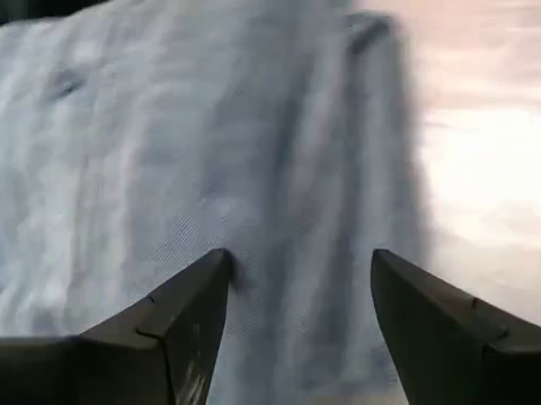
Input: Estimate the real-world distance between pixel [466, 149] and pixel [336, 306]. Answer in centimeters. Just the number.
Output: 8.1
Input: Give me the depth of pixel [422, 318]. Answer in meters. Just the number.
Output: 0.077
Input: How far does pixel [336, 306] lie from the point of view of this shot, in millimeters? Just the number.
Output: 116
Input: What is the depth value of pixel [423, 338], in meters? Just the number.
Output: 0.077
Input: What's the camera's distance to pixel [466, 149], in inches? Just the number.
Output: 5.6
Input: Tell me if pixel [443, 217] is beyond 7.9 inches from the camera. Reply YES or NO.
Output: NO
